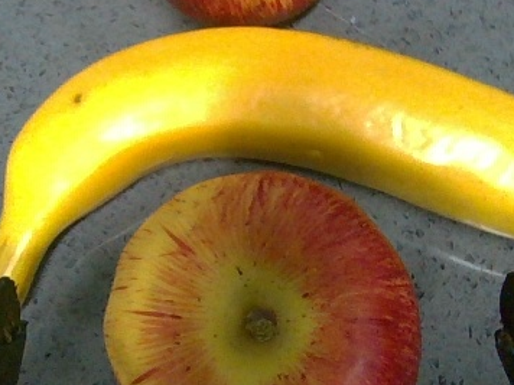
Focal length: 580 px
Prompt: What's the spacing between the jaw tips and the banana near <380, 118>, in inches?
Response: approx. 2.9 inches

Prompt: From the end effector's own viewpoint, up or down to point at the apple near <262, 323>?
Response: down

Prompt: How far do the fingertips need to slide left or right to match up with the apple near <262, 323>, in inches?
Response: right: 0.1 inches

